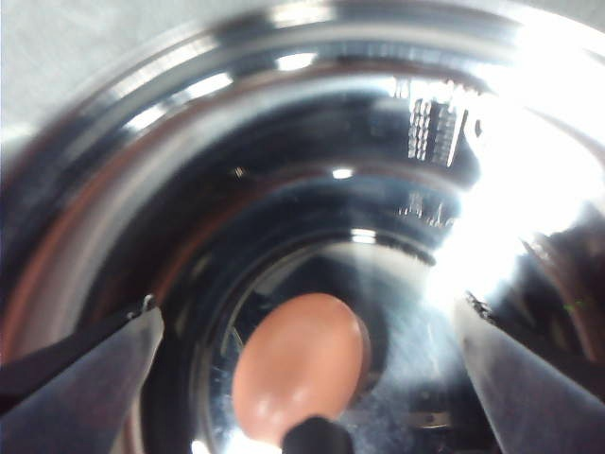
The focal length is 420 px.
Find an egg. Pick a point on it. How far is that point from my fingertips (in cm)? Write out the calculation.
Where the fingertips would meet: at (309, 308), depth ~ 13.4 cm
Egg: at (299, 370), depth ~ 14.1 cm
Forward = object depth - fingertip depth = 14.1 - 13.4 = 0.7 cm
Right of the fingertips ~ -0.3 cm
Down from the fingertips ~ 2.2 cm
Total distance = sqrt(forward**2 + right**2 + down**2) = sqrt(0.7**2 + (-0.3)**2 + 2.2**2) = 2.3 cm
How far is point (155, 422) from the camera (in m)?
0.18
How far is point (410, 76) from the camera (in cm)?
13.7
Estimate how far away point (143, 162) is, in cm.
15.5
